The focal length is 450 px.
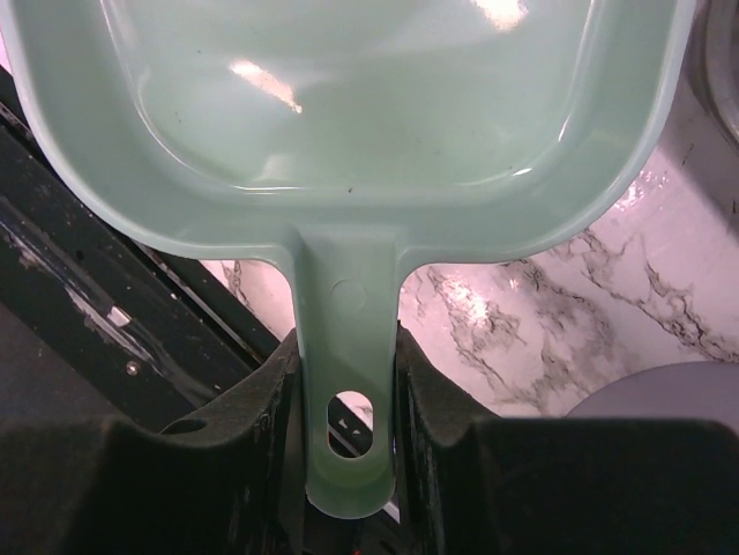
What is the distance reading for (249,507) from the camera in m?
0.063

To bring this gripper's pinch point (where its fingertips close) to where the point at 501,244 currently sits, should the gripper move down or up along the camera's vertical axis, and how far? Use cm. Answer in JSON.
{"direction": "up", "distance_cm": 2.8}

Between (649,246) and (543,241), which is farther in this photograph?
(649,246)

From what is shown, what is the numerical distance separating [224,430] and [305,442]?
0.149 feet

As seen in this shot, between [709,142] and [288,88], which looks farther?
[709,142]

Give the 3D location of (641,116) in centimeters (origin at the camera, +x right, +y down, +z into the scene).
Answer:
(5.8, -3.5, 9.7)

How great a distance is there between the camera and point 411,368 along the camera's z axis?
0.108 meters

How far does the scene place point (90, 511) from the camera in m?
0.033

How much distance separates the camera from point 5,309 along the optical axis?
36.2cm

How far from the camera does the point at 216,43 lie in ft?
0.384

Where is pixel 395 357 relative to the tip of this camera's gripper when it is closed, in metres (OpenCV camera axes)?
(0.012, 0.001, -0.030)

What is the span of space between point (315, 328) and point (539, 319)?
19.9cm

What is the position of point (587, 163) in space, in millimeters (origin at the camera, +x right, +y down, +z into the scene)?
(53, -29, 111)

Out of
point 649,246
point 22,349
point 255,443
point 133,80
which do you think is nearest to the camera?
point 255,443

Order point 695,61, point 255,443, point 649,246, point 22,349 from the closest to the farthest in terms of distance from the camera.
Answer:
1. point 255,443
2. point 695,61
3. point 649,246
4. point 22,349

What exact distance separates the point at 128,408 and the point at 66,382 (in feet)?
0.195

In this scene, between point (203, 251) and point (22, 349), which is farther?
point (22, 349)

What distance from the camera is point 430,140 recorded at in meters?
0.124

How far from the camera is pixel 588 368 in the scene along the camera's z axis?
10.99 inches

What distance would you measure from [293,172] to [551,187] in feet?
0.229

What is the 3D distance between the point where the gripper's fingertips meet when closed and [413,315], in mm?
147

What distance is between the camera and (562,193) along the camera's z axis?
0.371 ft

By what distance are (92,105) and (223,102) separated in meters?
0.031

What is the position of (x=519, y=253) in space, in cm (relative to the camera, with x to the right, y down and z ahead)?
(3.4, -0.6, 10.5)

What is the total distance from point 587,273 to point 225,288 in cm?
23.4

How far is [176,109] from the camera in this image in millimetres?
122

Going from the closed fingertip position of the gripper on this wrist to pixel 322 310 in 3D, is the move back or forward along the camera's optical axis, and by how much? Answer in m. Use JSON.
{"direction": "back", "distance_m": 0.035}
